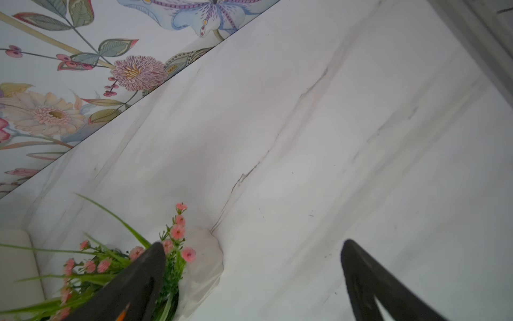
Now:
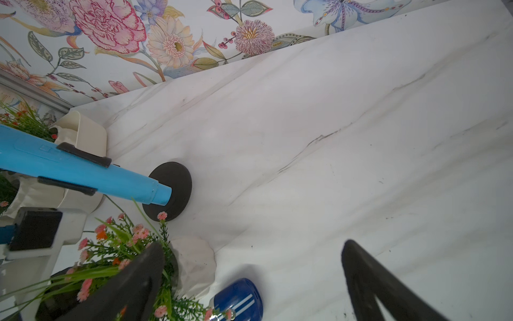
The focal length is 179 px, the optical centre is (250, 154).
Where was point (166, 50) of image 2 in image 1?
[46, 122]
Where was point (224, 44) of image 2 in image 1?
[110, 91]
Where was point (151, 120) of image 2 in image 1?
[70, 202]
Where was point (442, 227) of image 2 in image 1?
[378, 251]
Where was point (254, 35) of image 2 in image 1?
[138, 70]
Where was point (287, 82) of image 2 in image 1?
[194, 116]
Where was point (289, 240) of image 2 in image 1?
[240, 307]
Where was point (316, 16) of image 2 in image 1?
[196, 28]
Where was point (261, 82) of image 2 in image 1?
[167, 124]
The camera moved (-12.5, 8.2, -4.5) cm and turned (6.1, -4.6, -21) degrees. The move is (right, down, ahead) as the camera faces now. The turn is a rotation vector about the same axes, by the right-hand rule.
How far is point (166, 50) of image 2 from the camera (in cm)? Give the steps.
Match in image 1: (46, 122)
Lens distortion: small, but non-square pixels can throw off triangulation
Depth ≈ 43.3 cm
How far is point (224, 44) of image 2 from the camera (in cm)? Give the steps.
Match in image 1: (110, 91)
Lens distortion: small, but non-square pixels can throw off triangulation
Depth ≈ 41.1 cm
